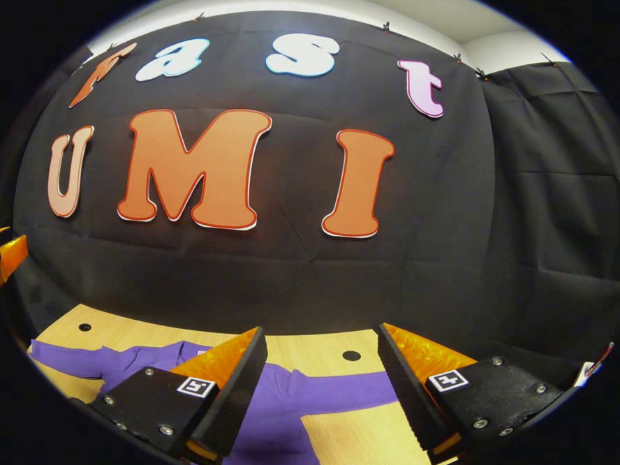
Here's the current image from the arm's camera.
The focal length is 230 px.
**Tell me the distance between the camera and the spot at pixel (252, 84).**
approx. 38.0 centimeters

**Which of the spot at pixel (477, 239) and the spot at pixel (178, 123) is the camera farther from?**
the spot at pixel (477, 239)

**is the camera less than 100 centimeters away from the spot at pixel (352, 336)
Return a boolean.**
true

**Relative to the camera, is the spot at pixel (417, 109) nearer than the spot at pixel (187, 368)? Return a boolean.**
false

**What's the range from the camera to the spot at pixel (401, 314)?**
approx. 68.6 centimeters

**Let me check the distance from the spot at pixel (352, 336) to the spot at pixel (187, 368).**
approx. 69.6 centimeters

